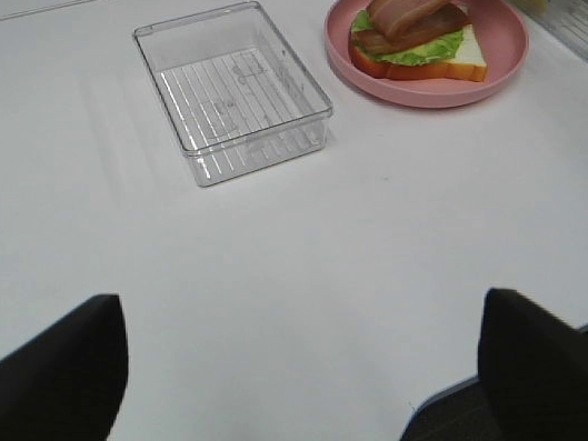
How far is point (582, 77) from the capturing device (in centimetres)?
55.7

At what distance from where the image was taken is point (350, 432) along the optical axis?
0.349 m

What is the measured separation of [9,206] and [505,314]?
451mm

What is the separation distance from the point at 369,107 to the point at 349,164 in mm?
82

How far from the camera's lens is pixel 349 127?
0.516 meters

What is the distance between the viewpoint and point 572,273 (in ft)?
1.361

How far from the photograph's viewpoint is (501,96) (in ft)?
1.771

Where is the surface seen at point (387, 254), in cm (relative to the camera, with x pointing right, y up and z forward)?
(7.3, -2.7, 42.8)

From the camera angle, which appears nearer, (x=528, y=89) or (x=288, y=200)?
(x=288, y=200)

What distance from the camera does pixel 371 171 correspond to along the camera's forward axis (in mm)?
481

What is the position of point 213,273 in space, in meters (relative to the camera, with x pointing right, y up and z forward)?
(-0.061, -0.040, 0.420)

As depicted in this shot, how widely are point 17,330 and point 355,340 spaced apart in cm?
23.5

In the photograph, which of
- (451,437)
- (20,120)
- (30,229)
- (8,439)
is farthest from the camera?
(451,437)

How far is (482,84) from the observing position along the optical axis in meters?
0.542

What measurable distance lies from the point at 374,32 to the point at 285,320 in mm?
322

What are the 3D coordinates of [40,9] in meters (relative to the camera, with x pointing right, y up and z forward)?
(-0.299, 0.249, 0.642)

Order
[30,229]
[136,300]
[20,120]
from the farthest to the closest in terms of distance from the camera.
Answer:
[20,120] > [30,229] > [136,300]

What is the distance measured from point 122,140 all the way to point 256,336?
23.5 cm

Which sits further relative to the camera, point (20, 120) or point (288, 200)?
point (20, 120)

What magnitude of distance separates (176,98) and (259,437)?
0.336m

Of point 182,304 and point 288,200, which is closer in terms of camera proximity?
point 182,304

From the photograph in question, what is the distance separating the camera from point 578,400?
0.085m

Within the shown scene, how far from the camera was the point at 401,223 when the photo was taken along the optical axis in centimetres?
44.5
